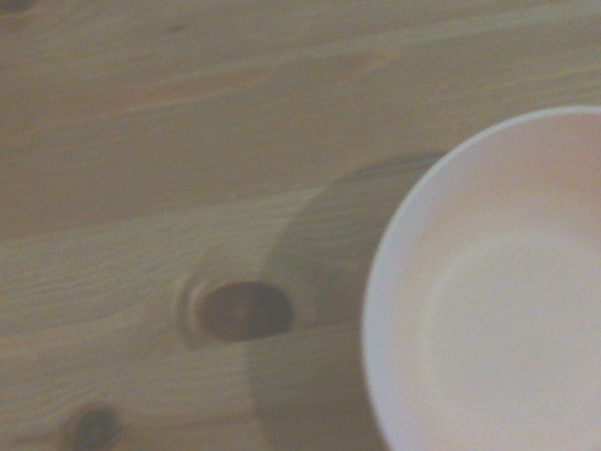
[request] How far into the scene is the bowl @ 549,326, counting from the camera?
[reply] Somewhere near 26.7 centimeters.
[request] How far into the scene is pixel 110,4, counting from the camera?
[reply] Somewhere near 29.1 centimeters.
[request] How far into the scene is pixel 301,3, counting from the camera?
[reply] Somewhere near 29.5 centimeters.
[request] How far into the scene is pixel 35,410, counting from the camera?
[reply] Somewhere near 25.7 centimeters.
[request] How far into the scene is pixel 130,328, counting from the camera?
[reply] Somewhere near 26.4 centimeters.
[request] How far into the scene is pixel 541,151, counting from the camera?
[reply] Somewhere near 25.0 centimeters.
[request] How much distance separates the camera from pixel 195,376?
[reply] I'd say 26.2 centimeters.
